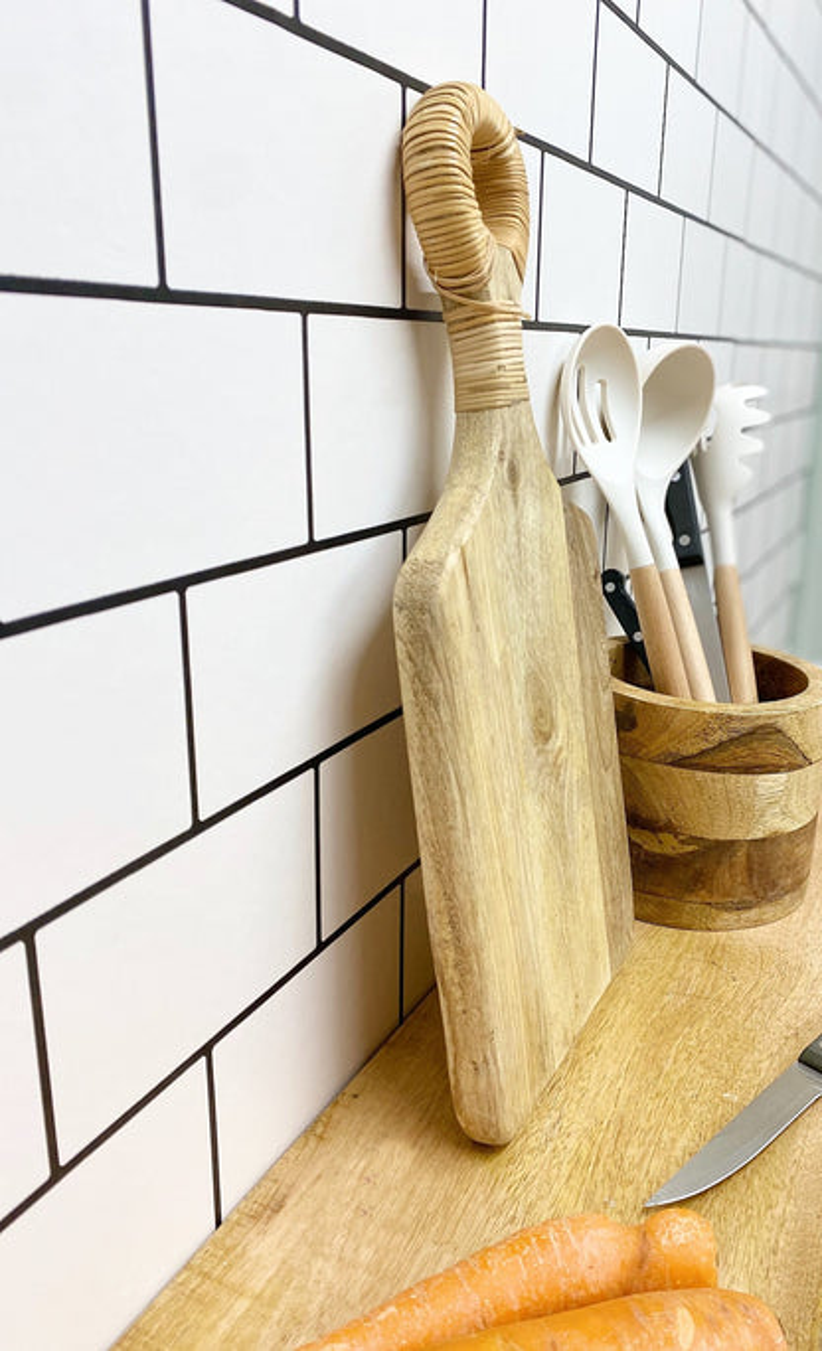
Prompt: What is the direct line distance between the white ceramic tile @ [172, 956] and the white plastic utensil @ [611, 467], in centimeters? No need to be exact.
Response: 36 cm

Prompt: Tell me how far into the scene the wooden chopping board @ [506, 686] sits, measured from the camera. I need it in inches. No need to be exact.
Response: 21 in

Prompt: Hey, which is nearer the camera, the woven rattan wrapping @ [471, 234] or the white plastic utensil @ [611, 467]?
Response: the woven rattan wrapping

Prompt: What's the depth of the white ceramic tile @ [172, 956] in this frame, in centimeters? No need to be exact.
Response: 45 cm

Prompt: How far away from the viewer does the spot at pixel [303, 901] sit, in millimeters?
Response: 517 mm

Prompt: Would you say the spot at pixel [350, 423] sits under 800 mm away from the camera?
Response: yes

